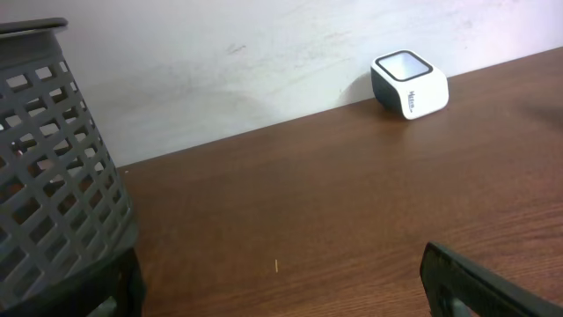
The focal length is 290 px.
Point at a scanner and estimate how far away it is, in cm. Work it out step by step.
Pixel: (409, 84)
Edges: (375, 95), (443, 72)
Size in pixels = √((443 - 375)² + (95 - 72)²) = 72 px
Actual size ≈ 12.3 cm
Depth = focal length · actual size / size in pixels = 290 · 12.3 / 72 = 49.5 cm
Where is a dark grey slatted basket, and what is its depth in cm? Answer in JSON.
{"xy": [53, 151], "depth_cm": 27.8}
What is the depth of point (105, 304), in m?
0.08
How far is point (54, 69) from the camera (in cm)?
29.5
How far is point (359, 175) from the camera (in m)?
0.40
